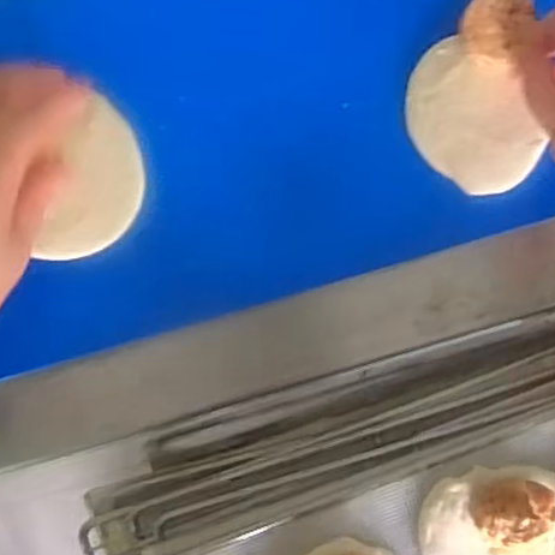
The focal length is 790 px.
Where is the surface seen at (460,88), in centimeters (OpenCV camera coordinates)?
(10.4, -10.6, 45.2)

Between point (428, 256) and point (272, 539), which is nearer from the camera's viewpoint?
point (272, 539)

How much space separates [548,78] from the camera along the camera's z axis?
15.62 inches

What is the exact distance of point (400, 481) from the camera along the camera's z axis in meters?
0.415

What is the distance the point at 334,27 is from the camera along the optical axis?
456 millimetres

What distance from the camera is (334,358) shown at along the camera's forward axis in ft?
1.575

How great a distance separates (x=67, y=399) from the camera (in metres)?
0.471

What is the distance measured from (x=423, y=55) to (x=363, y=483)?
0.242 meters

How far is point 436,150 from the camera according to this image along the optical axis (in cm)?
45.2

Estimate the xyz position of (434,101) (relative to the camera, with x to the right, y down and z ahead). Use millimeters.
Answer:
(89, -99, 453)

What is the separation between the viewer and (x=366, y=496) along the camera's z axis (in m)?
0.411

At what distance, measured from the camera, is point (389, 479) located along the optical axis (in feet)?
1.371

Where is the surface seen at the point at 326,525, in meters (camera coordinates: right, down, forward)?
(0.026, 0.132, 0.407)

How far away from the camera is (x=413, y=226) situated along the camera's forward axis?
0.463 meters

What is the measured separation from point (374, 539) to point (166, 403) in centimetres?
15.7

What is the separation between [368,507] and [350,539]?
0.77 inches

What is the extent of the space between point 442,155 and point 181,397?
212 millimetres

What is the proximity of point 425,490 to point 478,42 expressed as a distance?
0.791 ft

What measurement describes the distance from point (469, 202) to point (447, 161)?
0.026 metres

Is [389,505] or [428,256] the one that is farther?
[428,256]
